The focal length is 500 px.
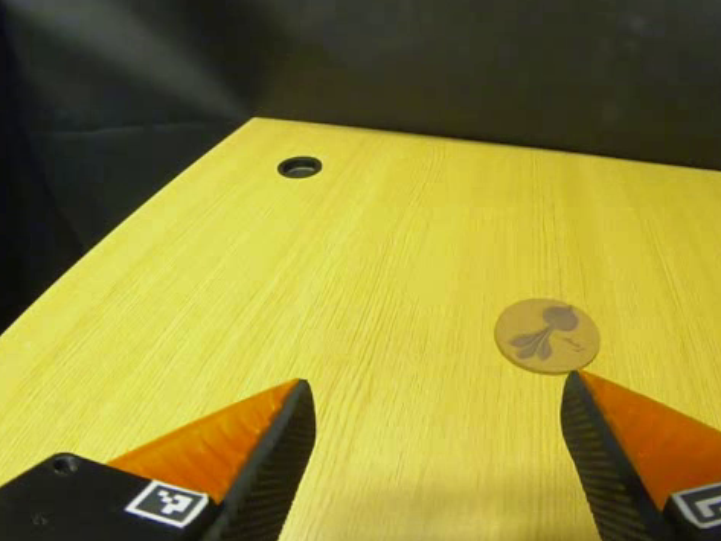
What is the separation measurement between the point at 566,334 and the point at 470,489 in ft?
0.531

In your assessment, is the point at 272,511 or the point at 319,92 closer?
the point at 272,511

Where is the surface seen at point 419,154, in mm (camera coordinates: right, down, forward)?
(73, -164, 589)

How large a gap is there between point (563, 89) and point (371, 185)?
0.916 feet

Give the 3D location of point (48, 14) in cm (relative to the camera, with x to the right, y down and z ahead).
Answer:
(-51.5, -40.4, 54.6)

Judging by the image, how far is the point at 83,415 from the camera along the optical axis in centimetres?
30.1

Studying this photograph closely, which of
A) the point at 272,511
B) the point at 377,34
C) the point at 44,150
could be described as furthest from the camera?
the point at 44,150

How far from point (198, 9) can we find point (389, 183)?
36.8 cm

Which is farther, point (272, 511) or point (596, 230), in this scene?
point (596, 230)

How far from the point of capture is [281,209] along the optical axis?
1.663 ft

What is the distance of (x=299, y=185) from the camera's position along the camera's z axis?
0.544 metres

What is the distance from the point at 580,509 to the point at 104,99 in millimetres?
815

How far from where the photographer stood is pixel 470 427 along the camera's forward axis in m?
0.298

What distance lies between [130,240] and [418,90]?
40.0 cm

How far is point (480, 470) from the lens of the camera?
0.894 ft

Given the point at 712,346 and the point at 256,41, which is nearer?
the point at 712,346

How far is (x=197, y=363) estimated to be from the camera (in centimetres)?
34.9

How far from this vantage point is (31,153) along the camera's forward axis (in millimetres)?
727

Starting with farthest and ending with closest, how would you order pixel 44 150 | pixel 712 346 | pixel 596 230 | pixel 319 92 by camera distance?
1. pixel 44 150
2. pixel 319 92
3. pixel 596 230
4. pixel 712 346

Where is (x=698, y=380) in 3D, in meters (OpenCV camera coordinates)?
(0.243, 0.107, 0.294)

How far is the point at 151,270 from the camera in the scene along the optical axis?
43.0 cm

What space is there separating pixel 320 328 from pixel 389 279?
0.082 meters

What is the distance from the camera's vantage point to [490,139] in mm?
606
